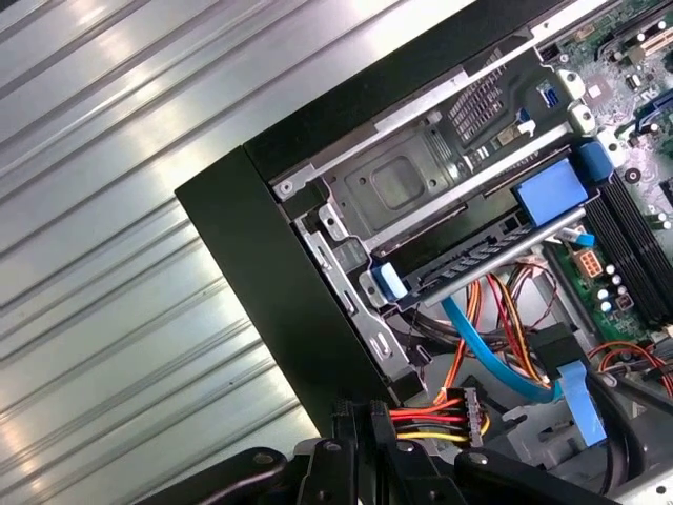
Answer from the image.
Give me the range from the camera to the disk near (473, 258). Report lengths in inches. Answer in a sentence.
In this image, the depth of the disk near (473, 258) is roughly 7.6 in.
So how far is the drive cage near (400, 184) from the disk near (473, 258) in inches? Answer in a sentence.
Measured in 3D, the distance from the drive cage near (400, 184) to the disk near (473, 258) is 6.2 in.
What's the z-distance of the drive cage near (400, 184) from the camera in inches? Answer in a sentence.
Seen from the camera, the drive cage near (400, 184) lies at a depth of 13.4 in.
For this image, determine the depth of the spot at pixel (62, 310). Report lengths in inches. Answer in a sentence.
The camera is separated from the spot at pixel (62, 310) by 14.1 in.
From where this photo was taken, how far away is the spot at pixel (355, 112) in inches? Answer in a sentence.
From where the picture was taken, the spot at pixel (355, 112) is about 6.7 in away.
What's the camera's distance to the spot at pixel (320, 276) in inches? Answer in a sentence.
As far as I can tell, the spot at pixel (320, 276) is 7.0 in from the camera.
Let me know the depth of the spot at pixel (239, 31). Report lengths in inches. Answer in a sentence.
The camera is separated from the spot at pixel (239, 31) by 13.6 in.
